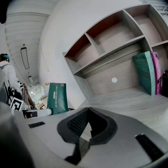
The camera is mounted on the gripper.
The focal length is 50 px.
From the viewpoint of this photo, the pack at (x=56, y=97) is 0.188 metres away.
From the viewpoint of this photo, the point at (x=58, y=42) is 0.599 metres away.
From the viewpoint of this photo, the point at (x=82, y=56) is 0.490 metres away.
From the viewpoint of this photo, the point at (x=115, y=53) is 0.293 metres away.
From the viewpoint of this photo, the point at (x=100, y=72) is 0.456 metres away.
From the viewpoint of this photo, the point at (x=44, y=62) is 1.231 metres away.
